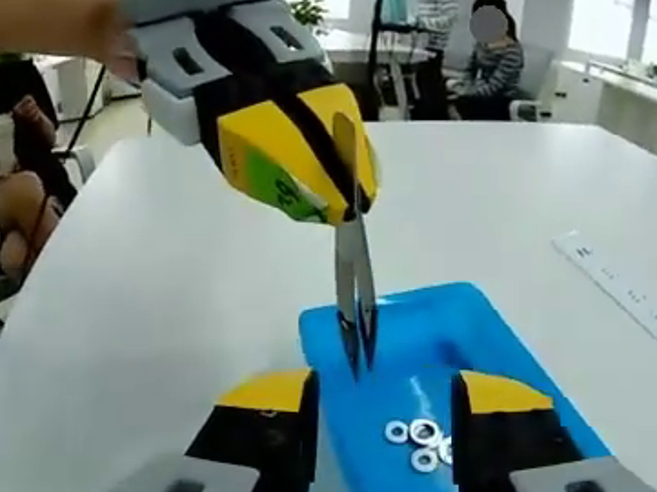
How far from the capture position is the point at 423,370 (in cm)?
25.1

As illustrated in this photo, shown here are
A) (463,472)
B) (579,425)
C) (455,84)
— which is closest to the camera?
(463,472)

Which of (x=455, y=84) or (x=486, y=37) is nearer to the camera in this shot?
(x=486, y=37)

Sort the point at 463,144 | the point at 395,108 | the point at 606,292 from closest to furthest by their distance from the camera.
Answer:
the point at 606,292, the point at 463,144, the point at 395,108

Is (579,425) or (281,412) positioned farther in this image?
(579,425)

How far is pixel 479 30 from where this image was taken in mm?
1774

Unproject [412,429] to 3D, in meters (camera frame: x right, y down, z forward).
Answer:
(0.046, 0.111, 0.208)

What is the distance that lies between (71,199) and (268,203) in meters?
1.10

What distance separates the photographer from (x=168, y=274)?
1.102ft

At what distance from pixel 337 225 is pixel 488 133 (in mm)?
701

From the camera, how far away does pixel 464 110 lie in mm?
1922

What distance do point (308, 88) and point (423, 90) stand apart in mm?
2305

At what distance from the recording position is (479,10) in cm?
170.0

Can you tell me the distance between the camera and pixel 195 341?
0.27 metres

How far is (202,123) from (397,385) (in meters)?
0.20

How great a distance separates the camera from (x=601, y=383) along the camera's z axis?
22.1cm

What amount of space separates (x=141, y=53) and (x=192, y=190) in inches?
13.81

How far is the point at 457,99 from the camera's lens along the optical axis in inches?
75.50

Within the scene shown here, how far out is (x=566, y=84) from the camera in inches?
98.93

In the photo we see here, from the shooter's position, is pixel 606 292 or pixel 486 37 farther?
pixel 486 37

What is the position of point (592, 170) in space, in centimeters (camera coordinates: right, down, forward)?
(46.9, -12.6, 56.1)

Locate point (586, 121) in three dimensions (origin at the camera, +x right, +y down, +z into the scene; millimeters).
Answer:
(1977, -932, 2358)

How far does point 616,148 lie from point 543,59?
1.53 metres
